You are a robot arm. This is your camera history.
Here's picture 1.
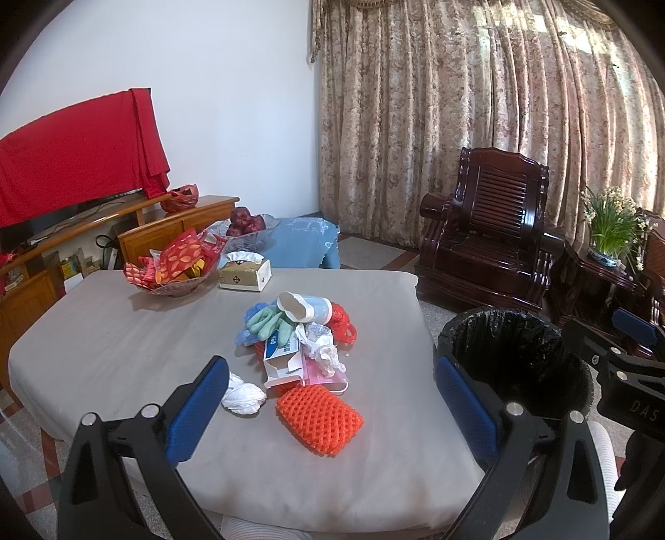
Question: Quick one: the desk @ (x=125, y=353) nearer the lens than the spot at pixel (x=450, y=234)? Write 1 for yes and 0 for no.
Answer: 1

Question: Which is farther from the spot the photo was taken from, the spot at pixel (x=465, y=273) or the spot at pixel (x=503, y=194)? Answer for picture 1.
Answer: spot at pixel (x=503, y=194)

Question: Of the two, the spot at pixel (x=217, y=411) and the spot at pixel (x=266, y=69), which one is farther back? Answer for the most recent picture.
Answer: spot at pixel (x=266, y=69)

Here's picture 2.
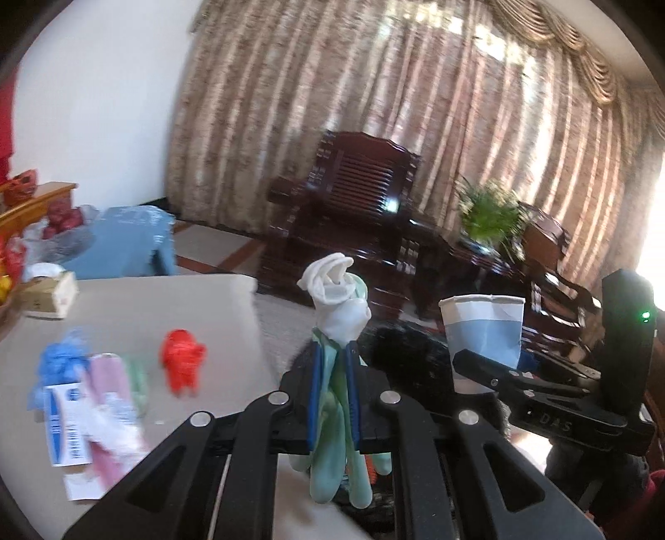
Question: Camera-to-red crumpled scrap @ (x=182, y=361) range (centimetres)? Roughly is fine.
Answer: 26

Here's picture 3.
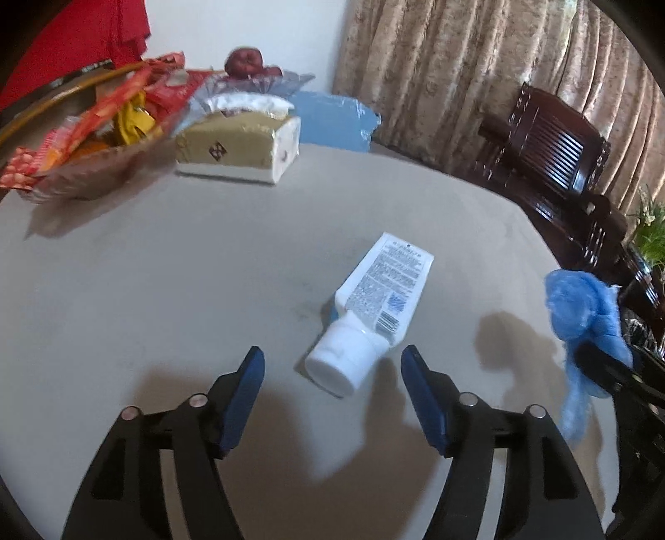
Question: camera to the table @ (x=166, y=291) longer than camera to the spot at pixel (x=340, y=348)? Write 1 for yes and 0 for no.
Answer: 1

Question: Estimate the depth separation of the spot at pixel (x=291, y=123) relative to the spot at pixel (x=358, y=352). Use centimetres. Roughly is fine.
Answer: 11

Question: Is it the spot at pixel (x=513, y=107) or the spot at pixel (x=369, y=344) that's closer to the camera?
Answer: spot at pixel (x=369, y=344)

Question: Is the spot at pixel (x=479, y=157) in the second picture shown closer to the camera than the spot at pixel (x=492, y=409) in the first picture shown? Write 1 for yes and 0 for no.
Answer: 0

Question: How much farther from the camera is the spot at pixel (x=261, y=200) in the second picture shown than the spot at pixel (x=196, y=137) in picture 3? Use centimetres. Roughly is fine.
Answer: 172

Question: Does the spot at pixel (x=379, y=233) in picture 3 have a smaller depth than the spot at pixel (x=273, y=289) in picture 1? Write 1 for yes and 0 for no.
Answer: 1

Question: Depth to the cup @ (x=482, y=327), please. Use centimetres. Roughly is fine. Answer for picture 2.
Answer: 16

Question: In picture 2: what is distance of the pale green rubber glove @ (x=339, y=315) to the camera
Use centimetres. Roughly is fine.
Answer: 12

